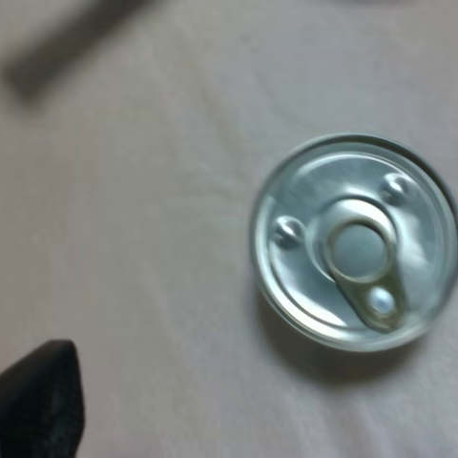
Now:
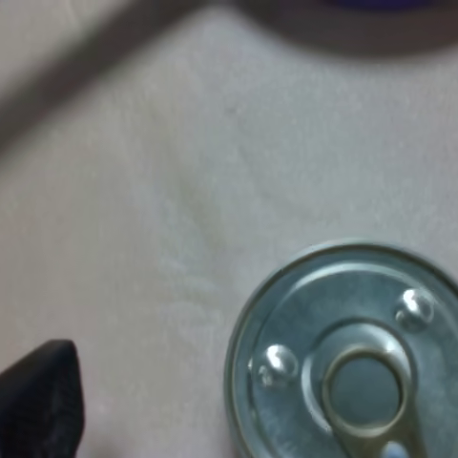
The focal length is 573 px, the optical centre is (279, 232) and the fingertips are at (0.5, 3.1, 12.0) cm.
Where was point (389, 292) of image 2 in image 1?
[376, 175]
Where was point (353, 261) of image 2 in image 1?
[347, 151]
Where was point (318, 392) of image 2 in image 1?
[320, 251]
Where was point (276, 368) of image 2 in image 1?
[287, 233]
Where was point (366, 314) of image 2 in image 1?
[358, 192]
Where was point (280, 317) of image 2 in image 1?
[289, 194]
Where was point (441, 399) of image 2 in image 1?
[418, 256]
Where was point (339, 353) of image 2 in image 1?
[336, 222]
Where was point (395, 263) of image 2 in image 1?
[381, 152]
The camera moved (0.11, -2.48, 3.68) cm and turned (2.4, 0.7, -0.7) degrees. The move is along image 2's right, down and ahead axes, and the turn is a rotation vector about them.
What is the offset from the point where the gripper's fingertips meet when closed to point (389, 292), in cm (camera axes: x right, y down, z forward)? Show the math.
Match in image 1: (376, 175)
Lens distortion: small
With the camera's turn undone = (376, 175) rotated by (-2.4, -0.7, 0.7) degrees = (369, 200)
Shift in y = 200 - 292 = -92 px
Pixels from centre = 200 - 232 = -32 px
Depth = (focal length × move down - pixels from centre × move ahead) / shift = (573 × (-2.48) - (-32) × 3.68) / (-92) = (-1421.04 - (-117.76)) / (-92) = -1303.28 / (-92) = 14.2 cm
Right of the camera = (x - centre x) × depth / focal length = (389 - 279) × 14.2 / 573 = 2.7 cm
Down from the camera = (y - centre y) × depth / focal length = (292 - 232) × 14.2 / 573 = 1.5 cm
From the fingertips = (right, down, depth) - fingertips = (2.7, 1.5, 14.2) - (0.5, 3.1, 12.0) = (2.2, -1.6, 2.2) cm
Is that point where the fingertips would close? no
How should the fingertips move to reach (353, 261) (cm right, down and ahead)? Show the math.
Match in image 1: (347, 151)
Lens distortion: small
With the camera's turn undone = (347, 151) rotated by (-2.4, -0.7, 0.7) degrees = (340, 176)
Shift in y = 176 - 261 = -85 px
Pixels from centre = 176 - 232 = -56 px
Depth = (focal length × move down - pixels from centre × move ahead) / shift = (573 × (-2.48) - (-56) × 3.68) / (-85) = (-1421.04 - (-206.08)) / (-85) = -1214.96 / (-85) = 14.3 cm
Right of the camera = (x - centre x) × depth / focal length = (353 - 279) × 14.3 / 573 = 1.8 cm
Down from the camera = (y - centre y) × depth / focal length = (261 - 232) × 14.3 / 573 = 0.7 cm
From the fingertips = (right, down, depth) - fingertips = (1.8, 0.7, 14.3) - (0.5, 3.1, 12.0) = (1.3, -2.4, 2.3) cm
Is that point where the fingertips would close? no
